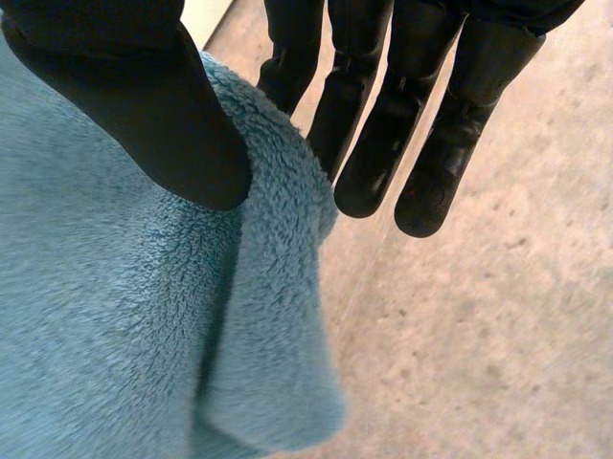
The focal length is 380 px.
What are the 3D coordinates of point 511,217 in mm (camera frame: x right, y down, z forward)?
(288, -12, 516)

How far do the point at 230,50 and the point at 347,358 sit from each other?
0.727 m

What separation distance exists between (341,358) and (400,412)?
4.01 inches

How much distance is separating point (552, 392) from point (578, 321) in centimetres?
9.0

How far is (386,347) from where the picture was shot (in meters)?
0.512

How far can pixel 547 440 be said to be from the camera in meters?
0.416

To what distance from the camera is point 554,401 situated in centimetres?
42.7

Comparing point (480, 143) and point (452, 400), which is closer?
point (452, 400)

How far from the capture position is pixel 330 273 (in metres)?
0.581

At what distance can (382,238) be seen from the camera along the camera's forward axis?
0.571 metres

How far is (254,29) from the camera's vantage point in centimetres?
87.2

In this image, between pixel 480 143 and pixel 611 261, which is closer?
pixel 611 261

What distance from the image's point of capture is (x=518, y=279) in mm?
485

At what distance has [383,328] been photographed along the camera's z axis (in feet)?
1.713

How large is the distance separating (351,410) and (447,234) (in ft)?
0.904

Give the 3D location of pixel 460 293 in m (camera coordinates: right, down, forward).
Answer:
(0.210, 0.089, 0.504)

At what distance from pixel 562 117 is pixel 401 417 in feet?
1.571

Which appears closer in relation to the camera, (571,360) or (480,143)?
(571,360)

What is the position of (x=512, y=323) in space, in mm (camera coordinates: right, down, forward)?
(263, 122, 469)

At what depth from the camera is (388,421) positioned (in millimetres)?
477

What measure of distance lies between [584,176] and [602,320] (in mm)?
192
